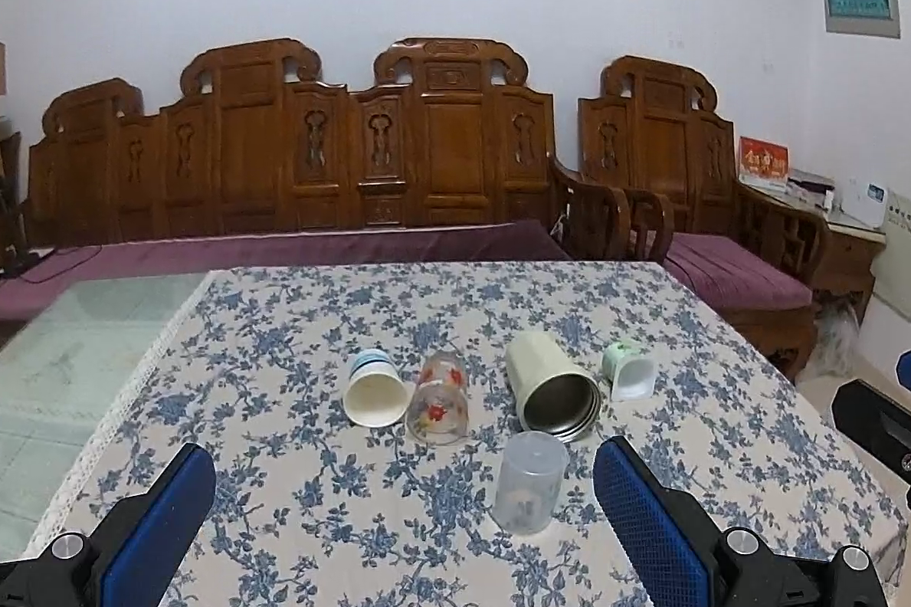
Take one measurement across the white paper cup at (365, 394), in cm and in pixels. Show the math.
True span ≈ 7.2 cm
Edge pixels: (344, 408), (398, 374)
Span in pixels = √((398 - 344)² + (408 - 374)²) = 64 px
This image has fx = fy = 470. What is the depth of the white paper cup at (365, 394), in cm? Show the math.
Distance = focal length · true span / span in pixels = 470 · 7.2 / 64 = 52.9 cm
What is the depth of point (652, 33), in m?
1.38
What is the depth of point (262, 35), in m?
1.40
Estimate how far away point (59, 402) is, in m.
0.54
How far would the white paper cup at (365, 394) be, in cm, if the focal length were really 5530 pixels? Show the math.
Distance = focal length · true span / span in pixels = 5530 · 7.2 / 64 = 622.1 cm
